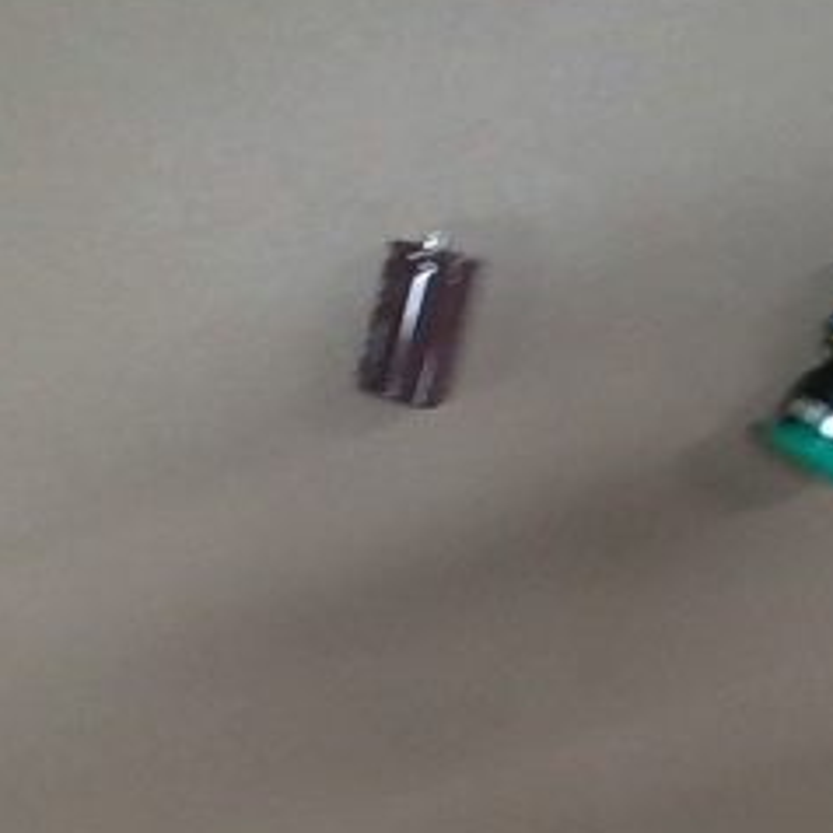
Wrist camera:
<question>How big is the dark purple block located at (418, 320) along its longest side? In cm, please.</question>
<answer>The span of the dark purple block located at (418, 320) along its longest direction is 5.4cm.</answer>
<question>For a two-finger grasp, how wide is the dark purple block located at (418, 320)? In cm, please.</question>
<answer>From the image, the width of the dark purple block located at (418, 320) is estimated at 2.9cm.</answer>
